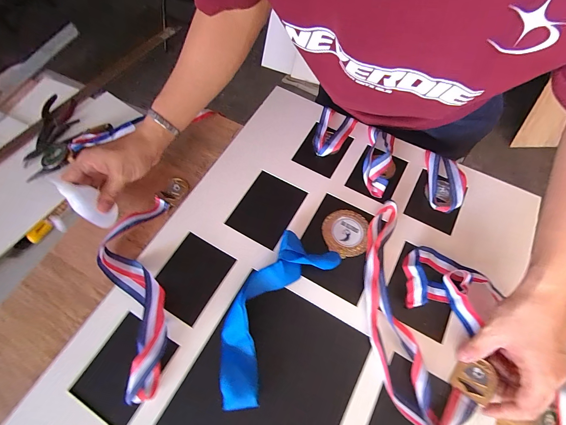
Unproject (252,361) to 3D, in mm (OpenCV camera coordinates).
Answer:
(-38, 183, 345)

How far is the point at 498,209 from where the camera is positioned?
1.464ft

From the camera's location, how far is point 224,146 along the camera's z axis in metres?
0.498

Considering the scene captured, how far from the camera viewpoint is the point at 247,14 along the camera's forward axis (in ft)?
1.272

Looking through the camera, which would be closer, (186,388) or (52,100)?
(186,388)

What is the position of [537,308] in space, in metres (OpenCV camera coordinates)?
(0.263, 0.099, 0.289)

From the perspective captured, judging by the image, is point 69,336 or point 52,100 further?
point 52,100

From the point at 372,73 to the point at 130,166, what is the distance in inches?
12.88

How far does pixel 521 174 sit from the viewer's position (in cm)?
143.5

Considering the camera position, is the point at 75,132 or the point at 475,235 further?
the point at 75,132

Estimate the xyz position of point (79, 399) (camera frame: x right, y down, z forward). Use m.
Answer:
(-0.251, 0.230, 0.345)

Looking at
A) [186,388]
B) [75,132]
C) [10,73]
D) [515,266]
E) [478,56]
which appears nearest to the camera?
[478,56]

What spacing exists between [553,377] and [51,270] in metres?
0.616

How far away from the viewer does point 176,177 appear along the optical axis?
0.473 metres

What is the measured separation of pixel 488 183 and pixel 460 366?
283 mm

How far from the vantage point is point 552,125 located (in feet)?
4.291

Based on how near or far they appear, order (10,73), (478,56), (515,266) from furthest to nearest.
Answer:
(10,73), (515,266), (478,56)

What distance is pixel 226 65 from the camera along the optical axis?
409 mm

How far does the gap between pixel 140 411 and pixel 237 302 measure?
0.542 feet

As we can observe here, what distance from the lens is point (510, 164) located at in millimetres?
1450

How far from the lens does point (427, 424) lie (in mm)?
313

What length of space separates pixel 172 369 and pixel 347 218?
12.39 inches

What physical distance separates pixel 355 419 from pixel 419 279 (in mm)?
186
